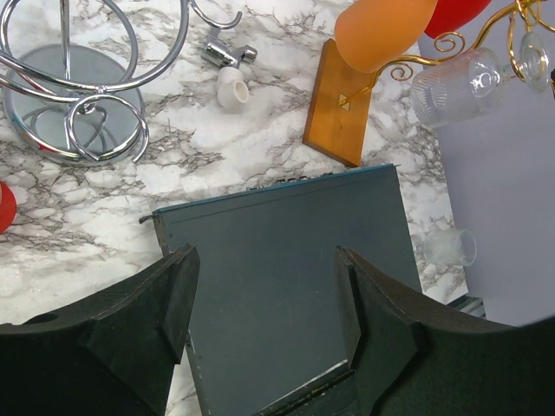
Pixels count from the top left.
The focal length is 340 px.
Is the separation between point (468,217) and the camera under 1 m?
Yes
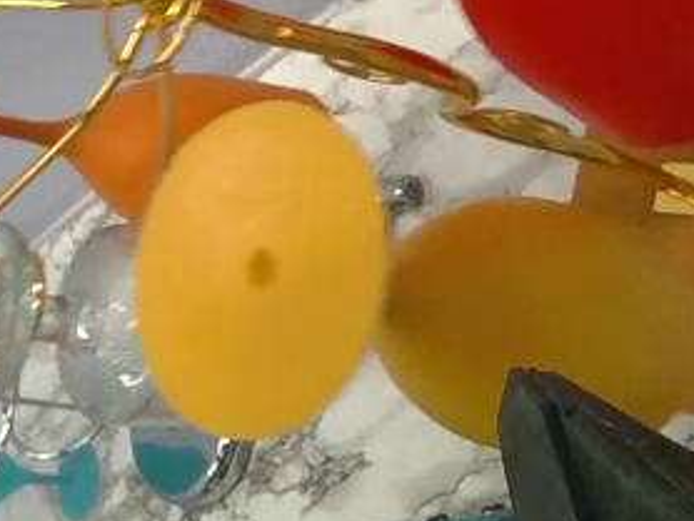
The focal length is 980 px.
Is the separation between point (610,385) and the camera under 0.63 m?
Yes
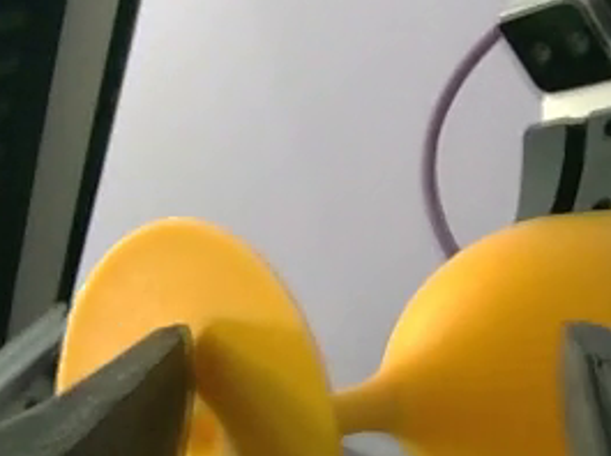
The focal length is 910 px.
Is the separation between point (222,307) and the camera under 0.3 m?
Yes
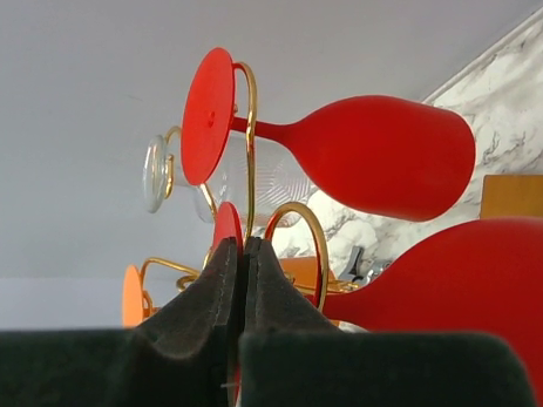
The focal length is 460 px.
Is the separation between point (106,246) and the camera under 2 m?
Yes
